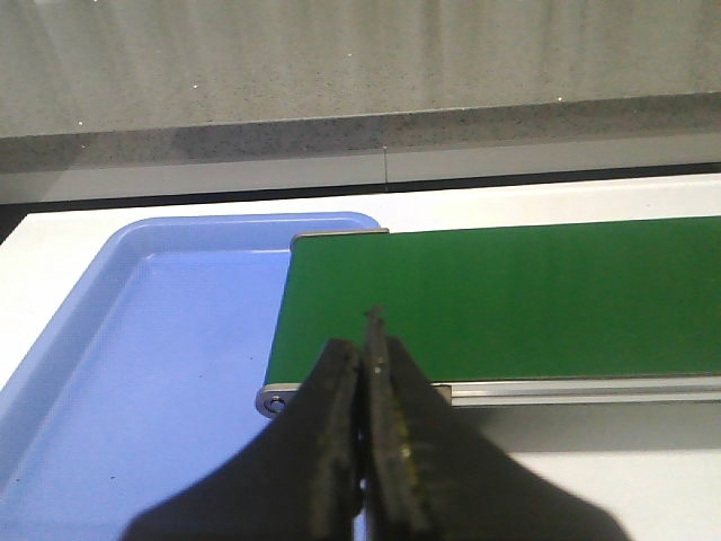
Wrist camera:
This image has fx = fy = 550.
Query: Where along the depth axis is the spot at pixel (649,482), counting from the camera? I need it in millimeters. Tell me briefly.
Result: The spot at pixel (649,482) sits about 333 millimetres away.
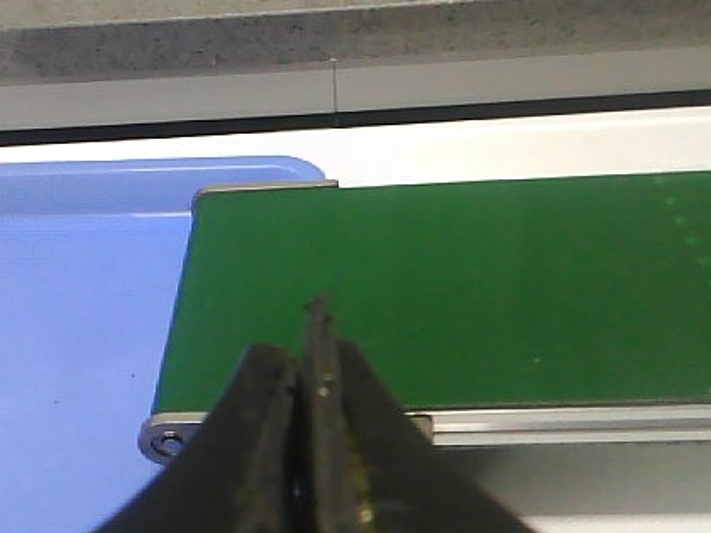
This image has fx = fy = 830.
Query: Where along the depth axis is the spot at pixel (671,339), counting from the camera? I need it in millimeters. Tell me briefly.
Result: The spot at pixel (671,339) sits about 354 millimetres away.
